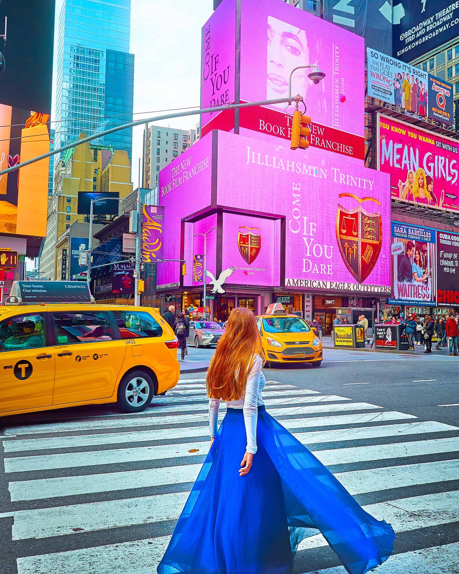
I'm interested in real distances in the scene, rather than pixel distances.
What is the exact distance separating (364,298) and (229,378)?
193 feet

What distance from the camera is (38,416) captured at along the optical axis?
8.13 metres

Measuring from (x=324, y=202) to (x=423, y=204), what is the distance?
20.0 m

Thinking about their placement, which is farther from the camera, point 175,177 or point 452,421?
point 175,177

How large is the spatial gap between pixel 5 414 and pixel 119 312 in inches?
94.4

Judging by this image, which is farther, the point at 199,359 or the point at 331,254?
the point at 331,254

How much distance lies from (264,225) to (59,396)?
45.4 m

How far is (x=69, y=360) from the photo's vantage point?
25.2 feet

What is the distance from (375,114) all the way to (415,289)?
22.5 meters

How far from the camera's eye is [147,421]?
787 centimetres

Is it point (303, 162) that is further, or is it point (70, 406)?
point (303, 162)

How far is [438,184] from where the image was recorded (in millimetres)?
71080

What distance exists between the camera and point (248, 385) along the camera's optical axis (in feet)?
10.0

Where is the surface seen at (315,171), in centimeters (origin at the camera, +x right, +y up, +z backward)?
(908, 1216, -5502)

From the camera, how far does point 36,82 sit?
36.7 m

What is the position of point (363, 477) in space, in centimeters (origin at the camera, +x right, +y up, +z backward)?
(134, -192, -518)

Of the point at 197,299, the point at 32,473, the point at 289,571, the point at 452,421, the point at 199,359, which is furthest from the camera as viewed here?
the point at 197,299

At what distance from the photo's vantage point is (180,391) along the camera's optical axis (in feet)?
37.1

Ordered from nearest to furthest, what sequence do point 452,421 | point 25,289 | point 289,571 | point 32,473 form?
point 289,571 → point 32,473 → point 452,421 → point 25,289

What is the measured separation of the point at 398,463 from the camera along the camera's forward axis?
5744 mm

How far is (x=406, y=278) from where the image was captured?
6373 cm

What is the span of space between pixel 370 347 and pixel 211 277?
20315 mm

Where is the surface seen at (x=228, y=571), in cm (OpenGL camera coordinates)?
(0, -155, -279)
